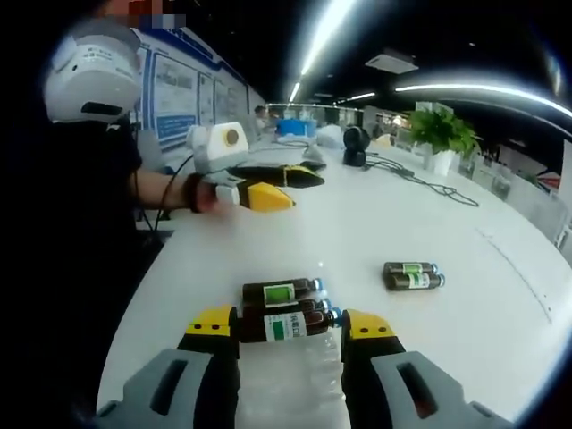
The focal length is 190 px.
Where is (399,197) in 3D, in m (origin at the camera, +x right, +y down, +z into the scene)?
(0.239, -0.056, 0.393)

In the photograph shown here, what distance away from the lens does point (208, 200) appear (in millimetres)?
275

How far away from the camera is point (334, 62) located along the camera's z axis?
345.2cm

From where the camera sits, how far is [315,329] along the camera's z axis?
102 millimetres

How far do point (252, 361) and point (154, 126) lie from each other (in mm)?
2312

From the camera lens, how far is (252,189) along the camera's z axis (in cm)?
20.1

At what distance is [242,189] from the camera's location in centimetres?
20.7

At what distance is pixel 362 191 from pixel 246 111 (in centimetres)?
562.9

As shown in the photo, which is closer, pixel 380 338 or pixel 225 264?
pixel 380 338

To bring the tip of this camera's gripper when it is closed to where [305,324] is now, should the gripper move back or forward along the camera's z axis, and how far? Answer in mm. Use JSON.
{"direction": "back", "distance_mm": 26}

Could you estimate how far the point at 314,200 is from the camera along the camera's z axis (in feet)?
1.167

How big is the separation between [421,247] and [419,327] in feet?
0.460

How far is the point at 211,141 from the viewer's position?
0.229 meters

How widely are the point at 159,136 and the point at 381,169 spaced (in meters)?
2.239

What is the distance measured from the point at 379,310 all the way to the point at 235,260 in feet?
0.528

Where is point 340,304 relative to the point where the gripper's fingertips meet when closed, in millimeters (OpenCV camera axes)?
(30, 20, 31)

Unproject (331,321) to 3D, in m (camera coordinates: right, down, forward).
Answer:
(0.022, 0.061, 0.104)

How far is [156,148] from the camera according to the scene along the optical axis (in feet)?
3.915

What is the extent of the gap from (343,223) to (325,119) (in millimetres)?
6128

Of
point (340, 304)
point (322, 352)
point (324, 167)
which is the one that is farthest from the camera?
point (324, 167)

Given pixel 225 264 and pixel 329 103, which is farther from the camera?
pixel 329 103

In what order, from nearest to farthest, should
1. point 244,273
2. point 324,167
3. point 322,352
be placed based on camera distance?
1. point 322,352
2. point 244,273
3. point 324,167

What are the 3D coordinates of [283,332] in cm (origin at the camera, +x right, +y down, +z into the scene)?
(-0.7, 6.6, 9.9)

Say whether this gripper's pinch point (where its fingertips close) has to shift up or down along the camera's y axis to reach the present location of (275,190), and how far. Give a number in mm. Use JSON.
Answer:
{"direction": "up", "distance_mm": 88}

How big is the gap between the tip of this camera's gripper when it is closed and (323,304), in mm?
10

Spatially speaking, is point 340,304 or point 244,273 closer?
point 340,304

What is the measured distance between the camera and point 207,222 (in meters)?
0.276
